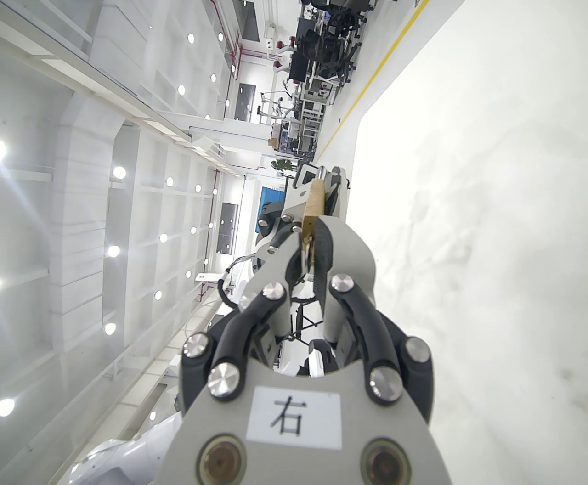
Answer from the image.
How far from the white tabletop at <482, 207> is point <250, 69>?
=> Estimated: 802 centimetres.
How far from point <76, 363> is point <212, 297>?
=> Estimated: 345 centimetres.
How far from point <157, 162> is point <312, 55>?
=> Estimated: 358 centimetres.
